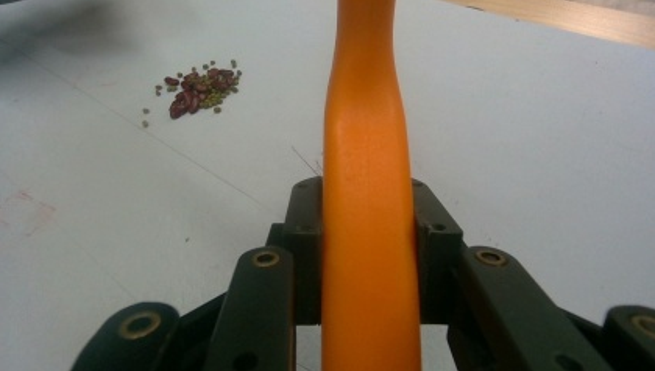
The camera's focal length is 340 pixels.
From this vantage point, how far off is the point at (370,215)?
Roughly 8.3 cm.
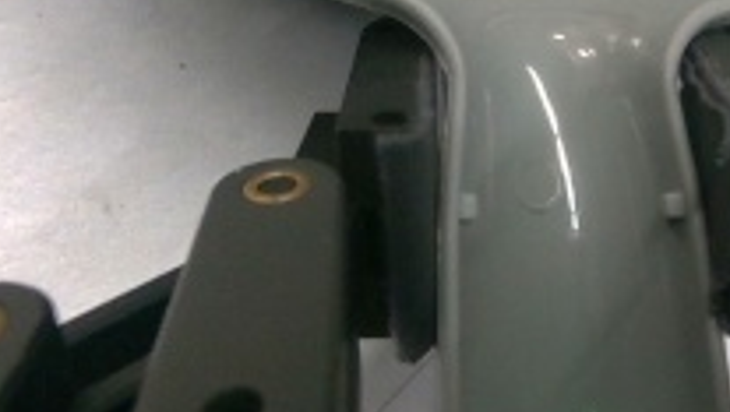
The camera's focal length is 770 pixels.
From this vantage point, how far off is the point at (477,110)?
Roughly 9.5 cm.
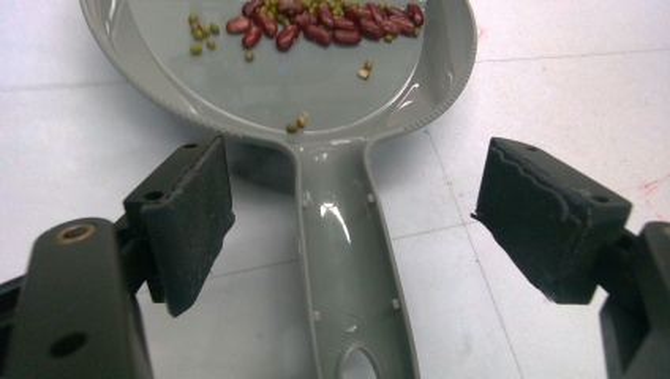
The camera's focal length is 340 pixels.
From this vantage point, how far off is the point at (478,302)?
Roughly 14.3 cm.
